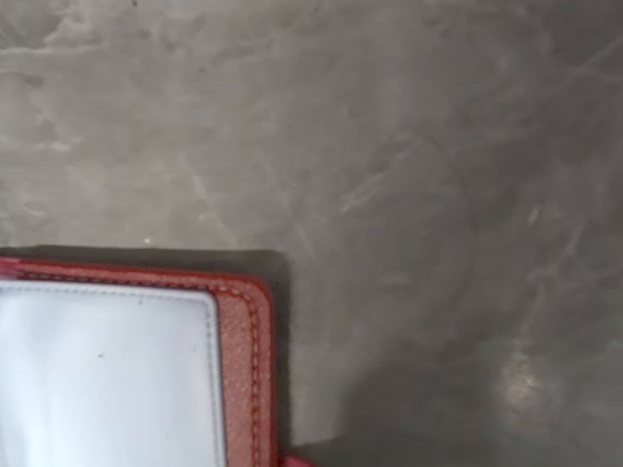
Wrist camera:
> How far into the scene is the sleeve seen at <112, 455>, counting from the camera (inches)? Roughly is fine.
4 inches.
> What distance separates the sleeve seen at <112, 455> from the point at <70, 347> (inches)? Roughly is fine.
1 inch.
> How far is the point at <400, 30> from where the picture was taken (inches)? Roughly is fine.
3 inches.
> Would you say the point at <458, 117> sits under 1.9 inches away from the camera? Answer yes or no.
No.
> Compute the depth of the point at <139, 441> in camera coordinates. Give it in inches. Roughly is fine.
4 inches.
> Give the depth of the point at <70, 347> relative to the camera. Give it in inches. Roughly is fine.
4 inches.
> How far off is the point at <329, 330> from whoever took this picture (inches)? Roughly is fine.
4 inches.
